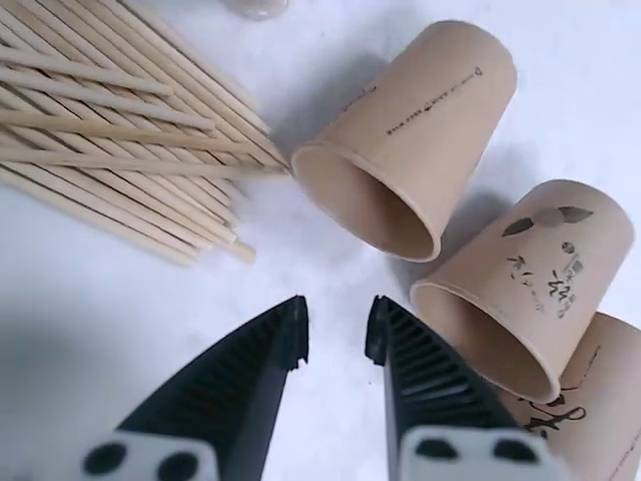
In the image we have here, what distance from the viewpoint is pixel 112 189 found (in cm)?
20.3

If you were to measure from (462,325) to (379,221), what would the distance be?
0.073m

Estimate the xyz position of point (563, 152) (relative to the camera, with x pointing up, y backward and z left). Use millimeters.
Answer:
(49, -254, -130)

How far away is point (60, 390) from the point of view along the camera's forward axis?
0.198 meters

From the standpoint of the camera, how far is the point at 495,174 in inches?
9.67

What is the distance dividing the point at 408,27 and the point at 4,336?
238mm

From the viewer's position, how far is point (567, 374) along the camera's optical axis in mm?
200

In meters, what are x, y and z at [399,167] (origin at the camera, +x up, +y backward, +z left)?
(0.026, -0.159, -0.024)

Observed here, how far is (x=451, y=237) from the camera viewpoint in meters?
0.242

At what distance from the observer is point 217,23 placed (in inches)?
8.37

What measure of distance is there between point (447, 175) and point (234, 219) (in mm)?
102

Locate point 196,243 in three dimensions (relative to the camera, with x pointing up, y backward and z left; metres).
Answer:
(-0.001, -0.211, 0.063)

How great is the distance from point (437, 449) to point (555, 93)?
238 millimetres

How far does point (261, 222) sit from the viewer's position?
0.723ft

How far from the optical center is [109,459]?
0.073 metres

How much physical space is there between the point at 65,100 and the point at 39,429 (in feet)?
0.470

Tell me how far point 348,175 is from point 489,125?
0.068 metres

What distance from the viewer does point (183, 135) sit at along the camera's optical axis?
20.8 centimetres
